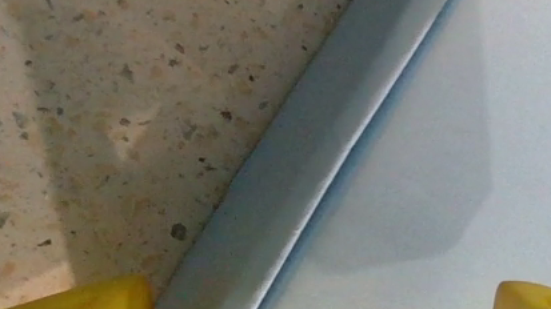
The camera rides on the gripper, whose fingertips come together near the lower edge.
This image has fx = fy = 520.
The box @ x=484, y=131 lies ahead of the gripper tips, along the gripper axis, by 2.7 centimeters.
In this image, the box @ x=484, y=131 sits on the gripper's right.
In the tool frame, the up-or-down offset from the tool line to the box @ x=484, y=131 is 2.2 centimeters up.
